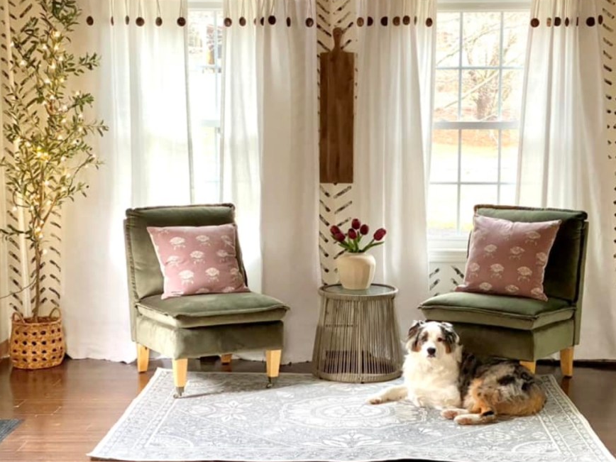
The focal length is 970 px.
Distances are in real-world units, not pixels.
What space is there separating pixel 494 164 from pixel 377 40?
1074 millimetres

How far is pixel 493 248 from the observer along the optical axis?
528 centimetres

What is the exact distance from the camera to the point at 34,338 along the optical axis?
5.55 m

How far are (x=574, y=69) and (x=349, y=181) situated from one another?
1.45m

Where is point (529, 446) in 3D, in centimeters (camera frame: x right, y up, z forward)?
(96, -94, 420)

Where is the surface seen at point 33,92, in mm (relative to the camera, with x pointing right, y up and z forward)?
(-1635, 825, 5820)

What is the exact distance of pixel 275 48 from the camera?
18.5 feet

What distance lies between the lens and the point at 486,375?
460 cm

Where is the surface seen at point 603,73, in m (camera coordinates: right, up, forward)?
(1.72, 0.91, 5.60)

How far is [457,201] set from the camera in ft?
19.7

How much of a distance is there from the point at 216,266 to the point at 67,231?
1087 millimetres

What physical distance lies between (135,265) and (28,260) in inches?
35.5

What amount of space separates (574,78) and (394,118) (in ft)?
3.46

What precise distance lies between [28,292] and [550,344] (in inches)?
122

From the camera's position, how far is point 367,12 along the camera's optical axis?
18.5 ft

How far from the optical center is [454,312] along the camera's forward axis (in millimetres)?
5052

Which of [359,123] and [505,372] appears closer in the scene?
[505,372]

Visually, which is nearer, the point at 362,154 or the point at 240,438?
the point at 240,438

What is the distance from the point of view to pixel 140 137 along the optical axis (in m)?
5.71

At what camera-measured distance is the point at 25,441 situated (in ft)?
14.2

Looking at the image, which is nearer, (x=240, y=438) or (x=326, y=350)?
(x=240, y=438)
